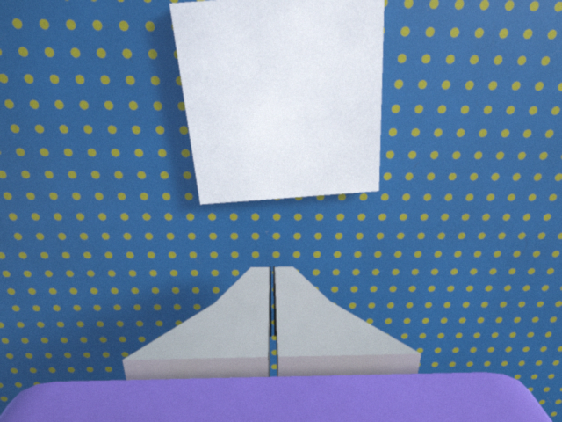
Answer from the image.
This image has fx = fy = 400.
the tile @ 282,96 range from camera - 131 millimetres
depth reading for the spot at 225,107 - 132 millimetres
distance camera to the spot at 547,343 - 187 millimetres
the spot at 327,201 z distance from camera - 156 millimetres
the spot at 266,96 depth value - 131 millimetres
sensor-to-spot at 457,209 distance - 159 millimetres
